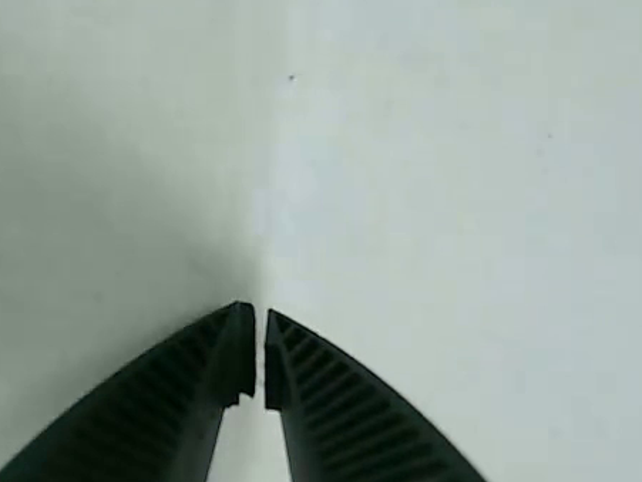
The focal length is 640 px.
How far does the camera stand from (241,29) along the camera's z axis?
11.7 cm

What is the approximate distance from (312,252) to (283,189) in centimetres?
1.4

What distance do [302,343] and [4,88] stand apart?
0.069 meters

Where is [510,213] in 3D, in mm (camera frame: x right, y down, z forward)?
(41, -6, 140)

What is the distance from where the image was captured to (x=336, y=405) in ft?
0.329

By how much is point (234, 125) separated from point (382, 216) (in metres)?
0.036

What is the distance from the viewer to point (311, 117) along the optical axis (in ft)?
0.407

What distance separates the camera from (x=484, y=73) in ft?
0.425

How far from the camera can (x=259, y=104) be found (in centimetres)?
12.1

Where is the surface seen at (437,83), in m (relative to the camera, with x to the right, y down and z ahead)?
(0.023, -0.031, 0.128)

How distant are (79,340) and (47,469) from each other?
0.134ft

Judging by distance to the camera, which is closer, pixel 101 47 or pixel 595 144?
pixel 101 47

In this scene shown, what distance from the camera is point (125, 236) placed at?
12.1 cm

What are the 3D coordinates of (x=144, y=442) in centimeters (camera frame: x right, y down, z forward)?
(-2.5, 2.9, 9.1)

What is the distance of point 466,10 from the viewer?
12.5 cm

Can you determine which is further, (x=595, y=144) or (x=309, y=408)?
(x=595, y=144)

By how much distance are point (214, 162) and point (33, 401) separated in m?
0.058

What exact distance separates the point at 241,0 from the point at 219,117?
0.021 metres

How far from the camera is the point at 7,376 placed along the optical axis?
0.121m

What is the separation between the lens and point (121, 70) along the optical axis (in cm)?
11.4
